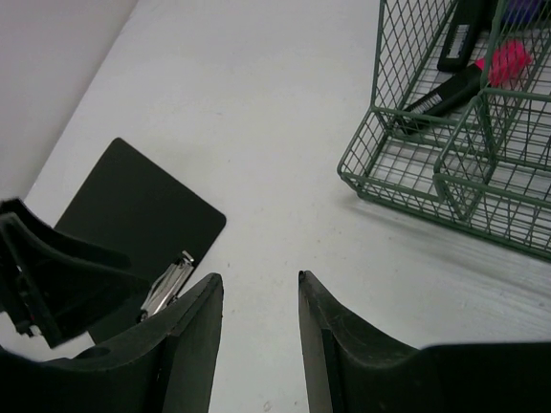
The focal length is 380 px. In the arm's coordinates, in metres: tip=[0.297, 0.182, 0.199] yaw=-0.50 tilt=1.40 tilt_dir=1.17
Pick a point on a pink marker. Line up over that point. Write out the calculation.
Pink marker: at (511, 58)
Spot straight below the gripper: (385, 351)
Gap right in the picture ≈ 0.138 m
Gap up in the picture ≈ 0.193 m
Picture right, in the arm's axes = (cos(yaw), sin(yaw)) = (cos(-0.50), sin(-0.50)) = (0.878, -0.479)
Picture up, in the arm's axes = (-sin(yaw), cos(yaw)) = (0.479, 0.878)
Move = gap right × picture right + gap up × picture up = 0.138 × (0.878, -0.479) + 0.193 × (0.479, 0.878) = (0.214, 0.103) m
Target = tip + move = (0.297, 0.182) + (0.214, 0.103) = (0.511, 0.285) m
Length of the move = √(0.214² + 0.103²) = 0.237 m
Already lined up (within 0.02 m)? 0.237 ≥ 0.02, so no
